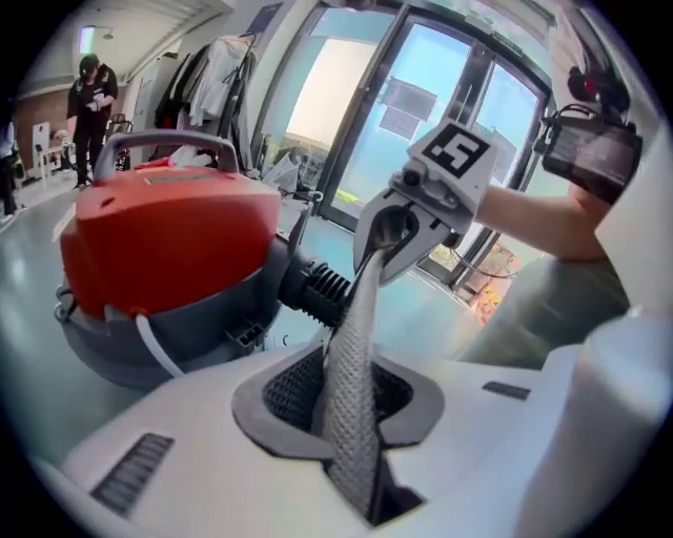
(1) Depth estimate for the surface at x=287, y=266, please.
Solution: 12.7 centimeters
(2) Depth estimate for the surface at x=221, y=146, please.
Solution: 12.5 centimeters
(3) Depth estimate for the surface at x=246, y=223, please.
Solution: 9.8 centimeters
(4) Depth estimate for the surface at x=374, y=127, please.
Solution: 116.4 centimeters
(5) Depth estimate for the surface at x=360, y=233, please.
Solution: 18.0 centimeters
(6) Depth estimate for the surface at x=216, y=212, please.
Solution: 7.6 centimeters
